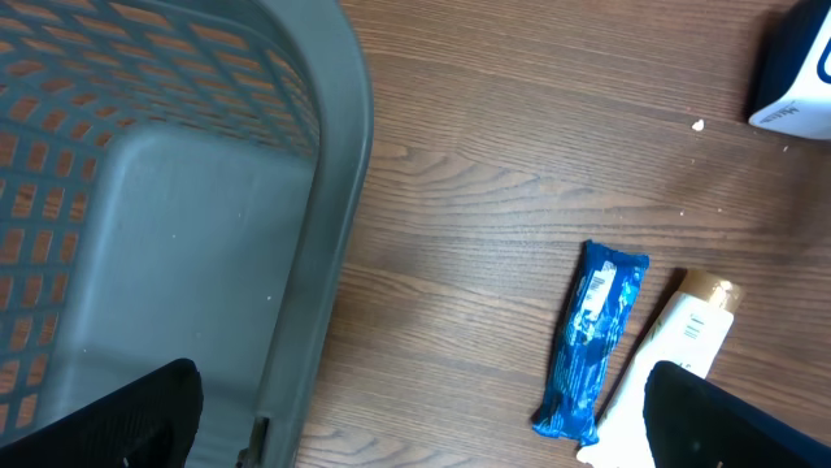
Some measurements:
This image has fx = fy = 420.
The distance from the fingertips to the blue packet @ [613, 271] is 342mm.
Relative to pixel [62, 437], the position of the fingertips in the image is higher.
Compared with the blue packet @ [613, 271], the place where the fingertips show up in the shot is lower.
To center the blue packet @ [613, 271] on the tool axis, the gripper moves 180mm right and 127mm down.
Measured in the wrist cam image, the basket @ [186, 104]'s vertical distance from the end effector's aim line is 20mm up.
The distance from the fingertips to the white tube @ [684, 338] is 372mm.
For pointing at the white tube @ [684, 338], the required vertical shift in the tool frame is down.
